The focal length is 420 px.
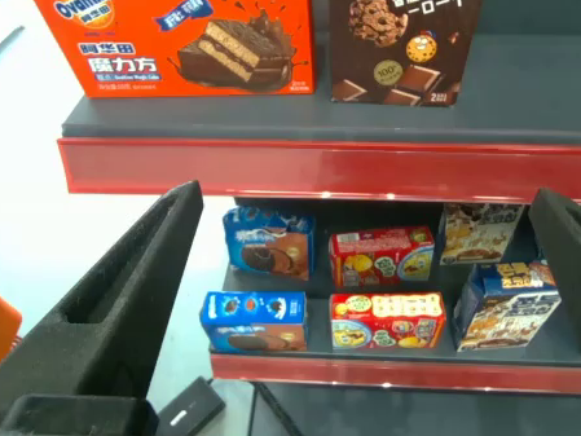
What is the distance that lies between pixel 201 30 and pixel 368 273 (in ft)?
1.038

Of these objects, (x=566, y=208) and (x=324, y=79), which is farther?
(x=324, y=79)

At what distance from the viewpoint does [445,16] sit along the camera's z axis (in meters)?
0.166

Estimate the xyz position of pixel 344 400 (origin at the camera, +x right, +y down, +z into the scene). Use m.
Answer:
(0.086, 0.285, 0.653)

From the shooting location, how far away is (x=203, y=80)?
0.211 metres

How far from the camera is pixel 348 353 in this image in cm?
42.2

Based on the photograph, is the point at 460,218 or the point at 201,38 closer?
the point at 201,38

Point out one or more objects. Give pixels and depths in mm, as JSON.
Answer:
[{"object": "orange box", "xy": [177, 38], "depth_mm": 196}, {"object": "brown box", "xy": [404, 44], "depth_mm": 178}]

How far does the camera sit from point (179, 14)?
188mm

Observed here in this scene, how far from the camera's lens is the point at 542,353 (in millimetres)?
394

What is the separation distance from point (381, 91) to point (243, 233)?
0.936 feet

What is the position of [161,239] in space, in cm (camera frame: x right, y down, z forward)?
(-3.0, 0.5, 10.5)

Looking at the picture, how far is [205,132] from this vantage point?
0.203m

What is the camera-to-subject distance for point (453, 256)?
45.5cm

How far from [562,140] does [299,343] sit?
303 mm

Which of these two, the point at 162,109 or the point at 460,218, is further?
the point at 460,218

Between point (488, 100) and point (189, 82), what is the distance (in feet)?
0.480

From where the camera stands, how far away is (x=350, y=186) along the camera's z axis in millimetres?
198
